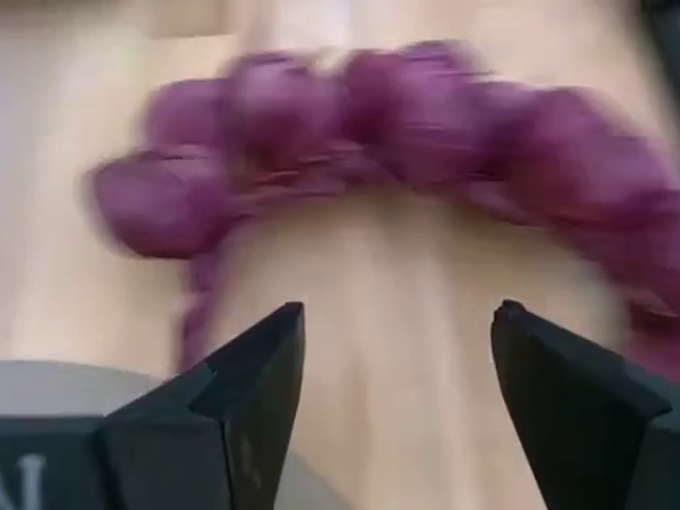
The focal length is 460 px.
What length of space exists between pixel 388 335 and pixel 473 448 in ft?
0.178

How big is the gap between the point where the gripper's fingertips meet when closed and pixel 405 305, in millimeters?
87

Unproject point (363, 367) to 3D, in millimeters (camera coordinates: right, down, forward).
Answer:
(10, 46, 185)

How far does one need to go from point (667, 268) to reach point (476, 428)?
9.0 centimetres

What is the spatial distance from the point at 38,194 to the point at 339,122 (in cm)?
14.4

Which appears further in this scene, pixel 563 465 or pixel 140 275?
pixel 140 275

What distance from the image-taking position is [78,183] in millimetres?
212

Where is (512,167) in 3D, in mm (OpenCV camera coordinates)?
(61, -31, 159)

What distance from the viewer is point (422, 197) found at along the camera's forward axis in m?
0.211

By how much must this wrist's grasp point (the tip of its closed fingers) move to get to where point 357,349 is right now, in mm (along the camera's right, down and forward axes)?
(-7, 20, 79)

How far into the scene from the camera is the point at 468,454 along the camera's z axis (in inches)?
6.79

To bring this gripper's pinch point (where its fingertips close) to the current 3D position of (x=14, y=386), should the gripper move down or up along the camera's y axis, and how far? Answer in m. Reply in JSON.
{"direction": "down", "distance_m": 0.033}

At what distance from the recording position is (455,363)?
186mm

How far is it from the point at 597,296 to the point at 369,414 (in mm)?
112

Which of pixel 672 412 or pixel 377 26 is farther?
pixel 377 26

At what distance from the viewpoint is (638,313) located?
0.167m

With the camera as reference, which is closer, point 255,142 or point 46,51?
point 255,142

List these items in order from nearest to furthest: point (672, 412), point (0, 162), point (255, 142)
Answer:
point (672, 412) → point (255, 142) → point (0, 162)

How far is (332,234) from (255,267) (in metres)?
0.037

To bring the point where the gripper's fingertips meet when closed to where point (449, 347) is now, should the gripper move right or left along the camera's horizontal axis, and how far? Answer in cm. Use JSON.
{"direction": "right", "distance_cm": 3.2}

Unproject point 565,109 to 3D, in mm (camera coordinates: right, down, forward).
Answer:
(73, -47, 144)

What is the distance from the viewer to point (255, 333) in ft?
0.295

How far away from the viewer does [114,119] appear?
223 mm

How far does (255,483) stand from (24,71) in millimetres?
248

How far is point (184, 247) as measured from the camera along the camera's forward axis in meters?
0.160

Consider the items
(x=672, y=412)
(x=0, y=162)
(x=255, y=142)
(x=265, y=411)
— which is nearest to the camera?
(x=672, y=412)

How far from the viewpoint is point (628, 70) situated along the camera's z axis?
0.784ft
